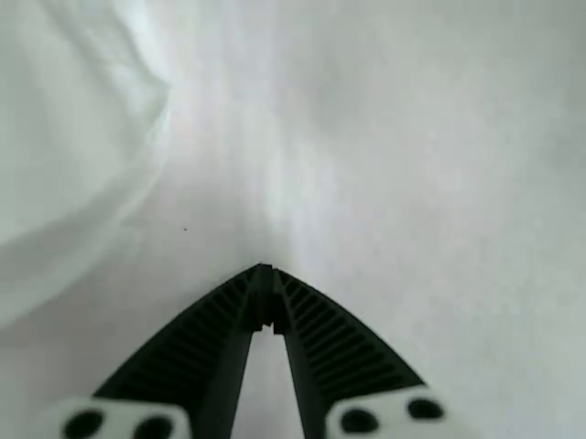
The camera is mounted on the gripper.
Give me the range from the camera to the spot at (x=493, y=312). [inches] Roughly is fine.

5 inches.

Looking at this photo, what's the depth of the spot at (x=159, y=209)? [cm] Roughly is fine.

14 centimeters.

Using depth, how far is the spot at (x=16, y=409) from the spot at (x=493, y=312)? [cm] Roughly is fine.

19 centimeters.

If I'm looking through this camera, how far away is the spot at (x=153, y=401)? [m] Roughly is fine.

0.08 meters.

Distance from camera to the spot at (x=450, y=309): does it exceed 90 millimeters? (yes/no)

Yes.

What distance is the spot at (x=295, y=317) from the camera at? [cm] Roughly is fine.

10 centimeters.

